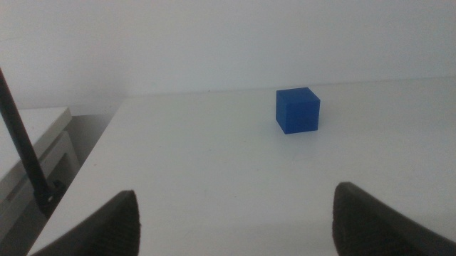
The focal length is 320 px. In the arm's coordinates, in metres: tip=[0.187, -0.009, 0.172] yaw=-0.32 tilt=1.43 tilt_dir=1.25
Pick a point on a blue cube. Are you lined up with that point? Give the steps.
Blue cube: pixel (297, 109)
Where the gripper would land if lowered vertically: below the picture
Offset right in the picture ≈ 0.092 m
Offset up in the picture ≈ 0.330 m
Picture right, in the arm's axes = (cos(yaw), sin(yaw)) = (cos(-0.32), sin(-0.32)) = (0.949, -0.315)
Picture up, in the arm's axes = (-sin(yaw), cos(yaw)) = (0.315, 0.949)
Move = offset right × picture right + offset up × picture up = 0.092 × (0.949, -0.315) + 0.330 × (0.315, 0.949) = (0.191, 0.284) m
New position = tip + move = (0.187, -0.009) + (0.191, 0.284) = (0.378, 0.275) m
Distance to move = √(0.191² + 0.284²) = 0.342 m
Lined up (within 0.02 m)? 0.342 ≥ 0.02, so no
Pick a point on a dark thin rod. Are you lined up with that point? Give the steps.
Dark thin rod: pixel (25, 152)
Where the gripper would land if lowered vertically: below the picture
Offset right in the picture ≈ -0.291 m
Offset up in the picture ≈ 0.289 m
Picture right, in the arm's axes = (cos(yaw), sin(yaw)) = (cos(-0.32), sin(-0.32)) = (0.949, -0.315)
Picture up, in the arm's axes = (-sin(yaw), cos(yaw)) = (0.315, 0.949)
Move = offset right × picture right + offset up × picture up = -0.291 × (0.949, -0.315) + 0.289 × (0.315, 0.949) = (-0.185, 0.366) m
New position = tip + move = (0.187, -0.009) + (-0.185, 0.366) = (0.002, 0.357) m
Distance to move = √((-0.185)² + 0.366²) = 0.410 m
Lined up (within 0.02 m)? 0.410 ≥ 0.02, so no
